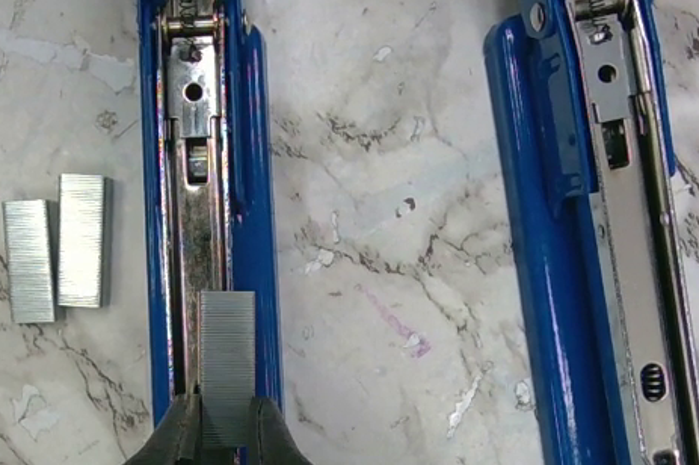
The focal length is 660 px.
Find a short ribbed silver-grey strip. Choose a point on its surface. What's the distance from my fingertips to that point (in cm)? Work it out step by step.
Where the fingertips would meet: pixel (232, 410), depth ≈ 14.9 cm
Short ribbed silver-grey strip: pixel (27, 233), depth ≈ 17.6 cm
Forward = object depth − fingertip depth = 17.6 − 14.9 = 2.7 cm
Right of the fingertips ≈ -5.6 cm
Down from the fingertips ≈ -4.4 cm
Total distance = √(forward² + right² + down²) = √(2.7² + (-5.6)² + (-4.4)²) = 7.6 cm
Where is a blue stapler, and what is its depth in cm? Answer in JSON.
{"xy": [574, 58], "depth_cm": 14.3}
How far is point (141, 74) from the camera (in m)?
0.17
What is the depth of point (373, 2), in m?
0.17
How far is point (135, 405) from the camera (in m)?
0.19
